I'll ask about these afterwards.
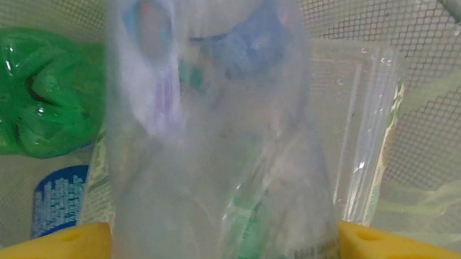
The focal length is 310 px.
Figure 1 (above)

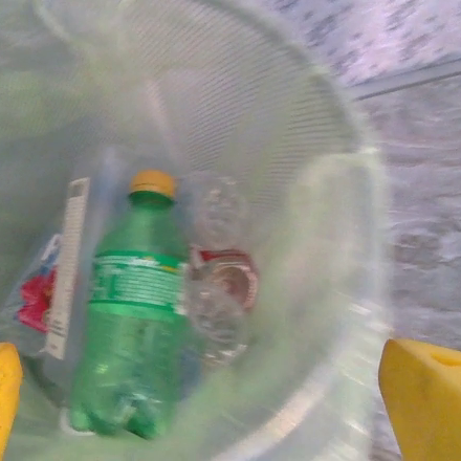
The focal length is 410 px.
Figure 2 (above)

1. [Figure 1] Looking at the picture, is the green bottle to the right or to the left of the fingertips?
left
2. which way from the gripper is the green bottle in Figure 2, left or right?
left
